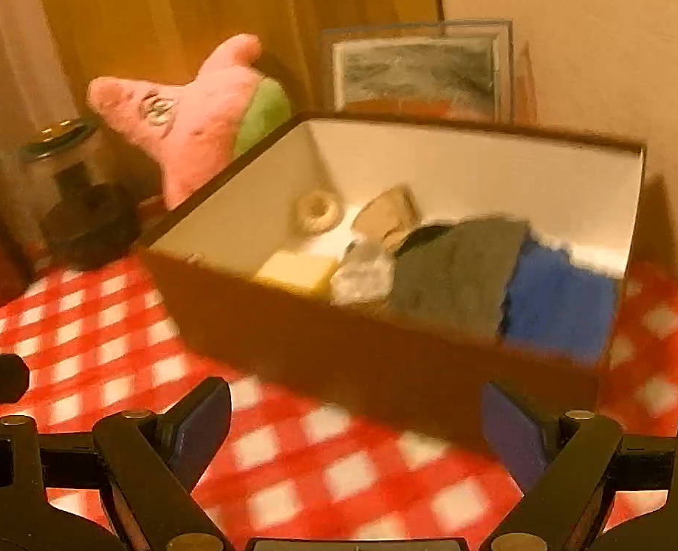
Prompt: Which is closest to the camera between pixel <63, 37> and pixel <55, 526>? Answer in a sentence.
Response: Pixel <55, 526> is in front.

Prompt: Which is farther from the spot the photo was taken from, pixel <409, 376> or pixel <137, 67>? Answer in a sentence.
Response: Pixel <137, 67> lies farther out.

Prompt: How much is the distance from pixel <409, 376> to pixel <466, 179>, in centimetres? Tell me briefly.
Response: Approximately 24 centimeters.

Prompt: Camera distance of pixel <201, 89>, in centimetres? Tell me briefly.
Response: 58 centimeters.

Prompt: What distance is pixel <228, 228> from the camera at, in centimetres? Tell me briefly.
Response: Depth: 49 centimeters.

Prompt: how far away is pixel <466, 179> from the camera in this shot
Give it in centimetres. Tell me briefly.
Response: 49 centimeters.

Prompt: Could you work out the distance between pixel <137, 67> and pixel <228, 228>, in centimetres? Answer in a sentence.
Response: The distance is about 29 centimeters.

